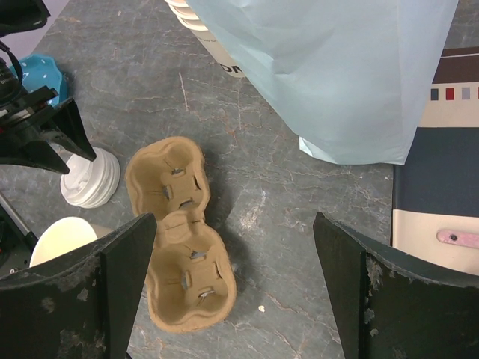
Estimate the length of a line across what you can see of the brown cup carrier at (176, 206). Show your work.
True span ≈ 21.0 cm
Edge pixels: (164, 139), (198, 328)
Apparent span = sqrt((198 - 164)^2 + (328 - 139)^2) = 192 px
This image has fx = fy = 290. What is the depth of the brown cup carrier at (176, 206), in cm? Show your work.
Distance from the camera = focal length * true span / apparent span = 290 * 21.0 / 192 = 31.7 cm
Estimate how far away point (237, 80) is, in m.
0.401
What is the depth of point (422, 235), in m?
0.282
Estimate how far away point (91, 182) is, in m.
0.403
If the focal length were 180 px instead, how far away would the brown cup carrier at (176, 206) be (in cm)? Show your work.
Distance from the camera = focal length * true span / apparent span = 180 * 21.0 / 192 = 19.7 cm
